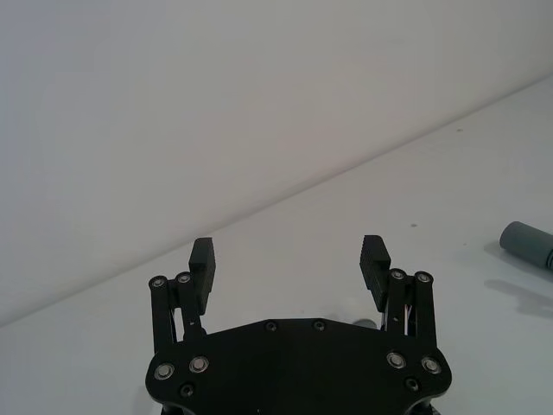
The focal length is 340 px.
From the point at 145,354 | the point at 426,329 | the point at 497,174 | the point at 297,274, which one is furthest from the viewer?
the point at 497,174

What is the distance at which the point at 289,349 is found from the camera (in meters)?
0.106

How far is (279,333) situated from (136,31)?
0.310 meters

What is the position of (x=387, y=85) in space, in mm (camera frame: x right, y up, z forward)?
(153, 169, 463)

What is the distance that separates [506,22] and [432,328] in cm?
58.6

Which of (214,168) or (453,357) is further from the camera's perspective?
(214,168)

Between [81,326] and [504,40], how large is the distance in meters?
0.694

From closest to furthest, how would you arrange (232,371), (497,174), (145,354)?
(232,371), (145,354), (497,174)

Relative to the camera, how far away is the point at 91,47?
0.979 ft

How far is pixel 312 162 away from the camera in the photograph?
46.3 centimetres

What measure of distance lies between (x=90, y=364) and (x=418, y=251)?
12.03 inches

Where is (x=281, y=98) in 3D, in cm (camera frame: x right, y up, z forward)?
(0.6, 13.0, 40.1)

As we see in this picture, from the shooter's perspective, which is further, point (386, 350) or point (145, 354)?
point (145, 354)

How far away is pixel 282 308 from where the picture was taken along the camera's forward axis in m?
0.296

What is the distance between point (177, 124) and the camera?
14.21 inches

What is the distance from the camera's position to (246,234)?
16.06 inches

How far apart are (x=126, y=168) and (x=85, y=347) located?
0.177 meters

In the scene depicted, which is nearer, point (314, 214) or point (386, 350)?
point (386, 350)

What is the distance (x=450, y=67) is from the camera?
504 millimetres

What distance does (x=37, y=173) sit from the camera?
0.320m

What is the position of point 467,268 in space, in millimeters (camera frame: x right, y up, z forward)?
(158, -49, 278)

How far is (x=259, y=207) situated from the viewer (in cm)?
45.5

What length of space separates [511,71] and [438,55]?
0.186 metres
